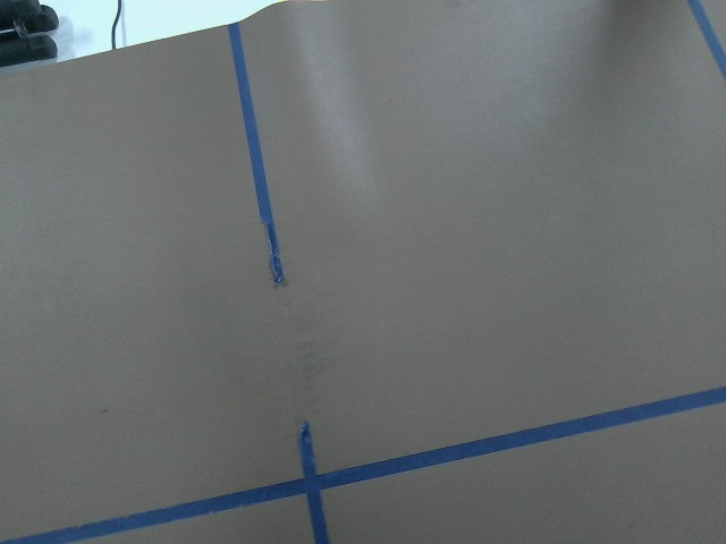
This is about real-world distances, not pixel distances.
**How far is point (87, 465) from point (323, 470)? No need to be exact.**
It's about 17cm.

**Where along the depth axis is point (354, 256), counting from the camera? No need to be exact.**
It's 41cm away.

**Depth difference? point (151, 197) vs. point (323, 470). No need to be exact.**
My estimate is 7cm.

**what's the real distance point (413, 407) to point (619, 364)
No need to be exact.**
The distance is about 15cm.

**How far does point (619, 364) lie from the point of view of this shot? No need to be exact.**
Depth: 37cm.

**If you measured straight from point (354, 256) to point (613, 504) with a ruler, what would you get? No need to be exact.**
My estimate is 25cm.

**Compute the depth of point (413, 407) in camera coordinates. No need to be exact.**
Roughly 38cm.

